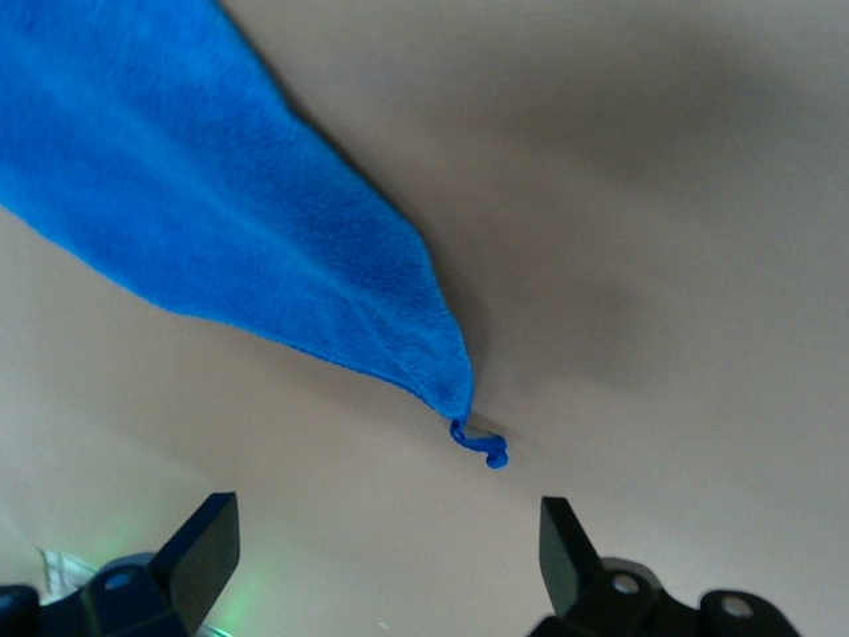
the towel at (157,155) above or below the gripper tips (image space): above
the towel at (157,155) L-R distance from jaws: 9.5 cm left
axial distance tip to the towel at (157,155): 5.1 cm
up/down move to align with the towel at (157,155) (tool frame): 11.9 cm up
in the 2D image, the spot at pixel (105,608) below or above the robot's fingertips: below
